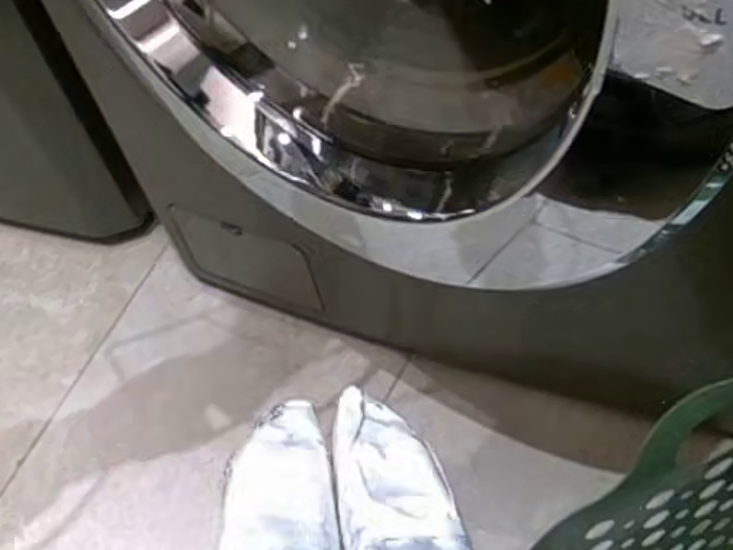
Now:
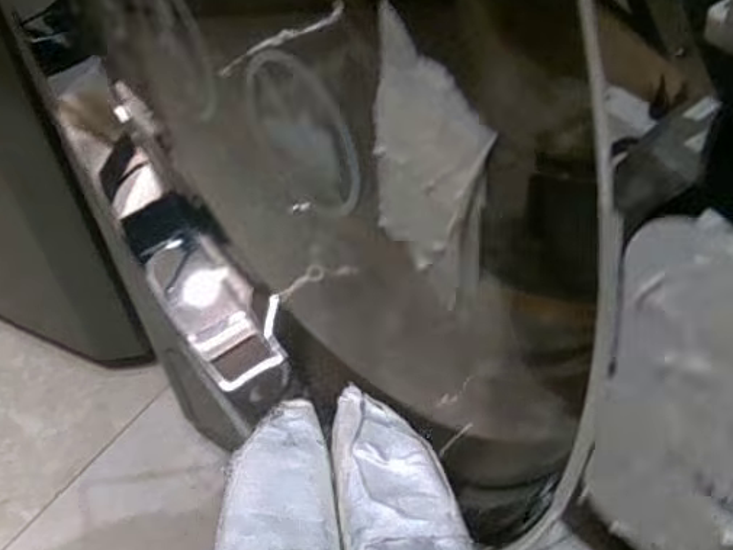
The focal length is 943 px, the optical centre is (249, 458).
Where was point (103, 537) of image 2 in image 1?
[139, 385]
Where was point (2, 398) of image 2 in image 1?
[18, 290]
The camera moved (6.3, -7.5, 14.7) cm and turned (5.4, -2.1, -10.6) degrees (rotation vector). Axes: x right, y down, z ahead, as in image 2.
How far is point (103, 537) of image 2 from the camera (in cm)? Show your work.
Match in image 1: (139, 385)
Lens distortion: small
Corrected for the turn = (139, 385) rotated by (-5.4, 2.1, 10.6) degrees = (181, 458)
Disparity in y = 458 - 537 = -79 px
Pixels from centre = 458 - 458 = 0 px
Depth = (focal length * move down - pixels from centre * move ahead) / disparity = (943 * (-7.5) - 0 * 14.7) / (-79) = (-7072.5 - 0) / (-79) = -7072.5 / (-79) = 89.5 cm
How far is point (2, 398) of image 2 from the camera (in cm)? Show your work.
Match in image 1: (18, 290)
Lens distortion: small
Corrected for the turn = (18, 290) rotated by (-5.4, 2.1, 10.6) degrees = (83, 345)
Disparity in x = 83 - 2 = 81 px
Pixels from centre = 83 - 249 = -166 px
Depth = (focal length * move right - pixels from centre * move ahead) / disparity = (943 * 6.3 - (-166) * 14.7) / 81 = (5940.9 - (-2440.2)) / 81 = 8381.1 / 81 = 103.5 cm
